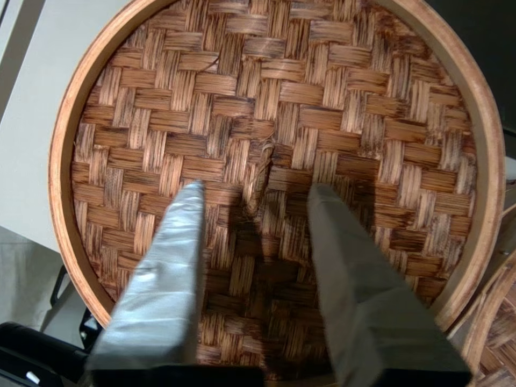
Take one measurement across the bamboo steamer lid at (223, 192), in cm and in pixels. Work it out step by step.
Real size ≈ 27.4 cm
Edges: (49, 192), (502, 192)
Size in the image = 502 - 49 = 453 px
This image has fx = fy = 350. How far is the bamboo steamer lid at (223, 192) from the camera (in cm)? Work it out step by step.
Distance from the camera = focal length * real size / size in the image = 350 * 27.4 / 453 = 21.2 cm
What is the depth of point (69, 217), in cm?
23.0
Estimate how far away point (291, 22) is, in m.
0.21
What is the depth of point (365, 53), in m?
0.20
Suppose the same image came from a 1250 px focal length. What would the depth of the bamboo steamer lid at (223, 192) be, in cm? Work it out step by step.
Distance from the camera = focal length * real size / size in the image = 1250 * 27.4 / 453 = 75.6 cm
